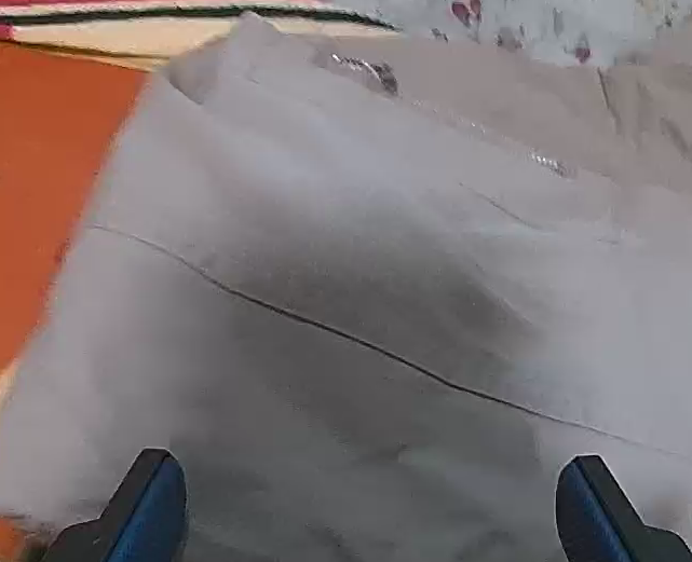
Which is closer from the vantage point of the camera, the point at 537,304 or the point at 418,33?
the point at 537,304

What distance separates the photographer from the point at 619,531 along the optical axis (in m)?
0.088

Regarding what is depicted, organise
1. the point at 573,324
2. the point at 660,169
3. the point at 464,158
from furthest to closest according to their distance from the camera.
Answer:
1. the point at 660,169
2. the point at 464,158
3. the point at 573,324

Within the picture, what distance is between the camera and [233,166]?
184mm

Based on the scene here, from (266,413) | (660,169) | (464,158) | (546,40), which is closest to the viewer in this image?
(266,413)

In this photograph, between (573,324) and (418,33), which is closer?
(573,324)

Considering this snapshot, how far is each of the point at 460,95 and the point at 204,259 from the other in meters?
0.137

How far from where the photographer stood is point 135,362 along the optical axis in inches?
5.42

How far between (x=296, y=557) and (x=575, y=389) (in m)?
0.088

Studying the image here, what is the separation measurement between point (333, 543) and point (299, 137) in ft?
0.397

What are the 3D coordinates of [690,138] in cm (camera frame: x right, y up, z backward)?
(14.7, 6.3, -25.5)

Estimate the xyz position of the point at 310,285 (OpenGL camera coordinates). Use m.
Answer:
(-0.009, -0.001, -0.162)

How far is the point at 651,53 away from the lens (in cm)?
26.1

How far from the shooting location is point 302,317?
6.08 inches

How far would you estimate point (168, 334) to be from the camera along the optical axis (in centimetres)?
14.4

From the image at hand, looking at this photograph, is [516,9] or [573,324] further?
[516,9]

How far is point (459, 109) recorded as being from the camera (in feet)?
0.813

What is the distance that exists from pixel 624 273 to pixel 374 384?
107mm

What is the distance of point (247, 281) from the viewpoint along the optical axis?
15.8 cm

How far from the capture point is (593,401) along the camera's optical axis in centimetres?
16.5

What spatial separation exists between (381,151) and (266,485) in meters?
0.118

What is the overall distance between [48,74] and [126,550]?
219 mm

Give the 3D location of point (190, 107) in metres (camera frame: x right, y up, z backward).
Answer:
(-0.047, 0.053, -0.194)
